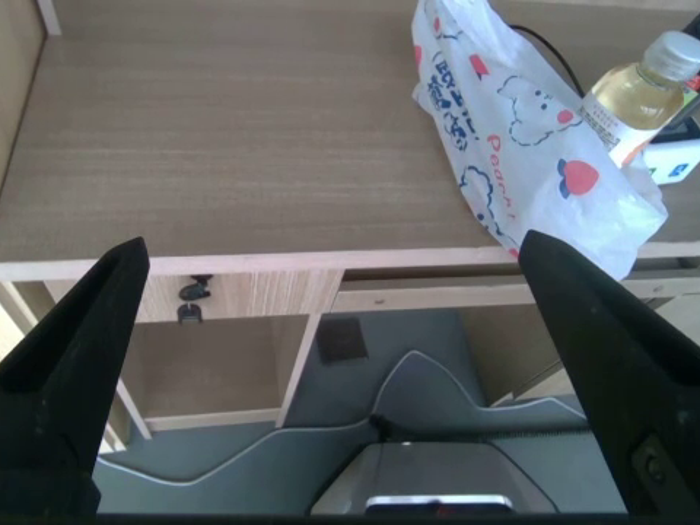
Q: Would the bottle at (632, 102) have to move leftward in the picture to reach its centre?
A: yes
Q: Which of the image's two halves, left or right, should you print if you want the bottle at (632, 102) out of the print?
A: left
